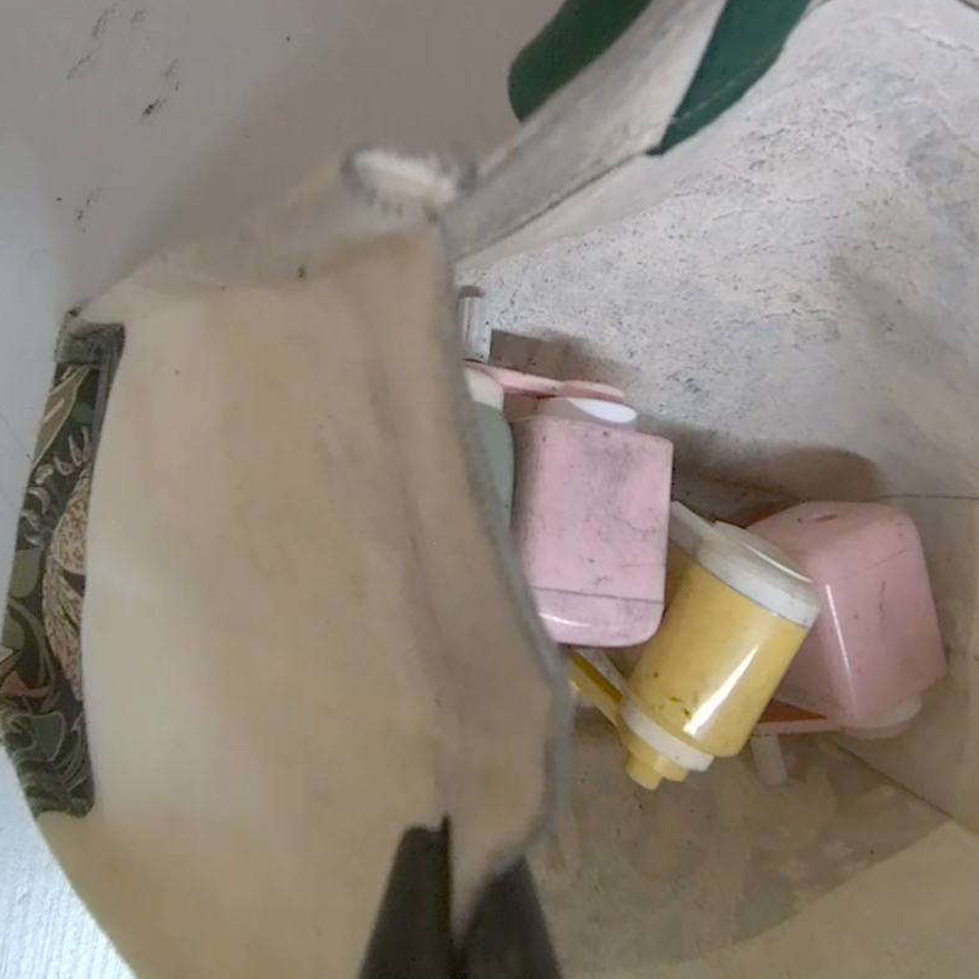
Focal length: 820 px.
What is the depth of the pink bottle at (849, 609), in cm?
28.6
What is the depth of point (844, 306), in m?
0.272
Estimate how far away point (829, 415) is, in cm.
32.1
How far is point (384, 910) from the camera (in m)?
0.081
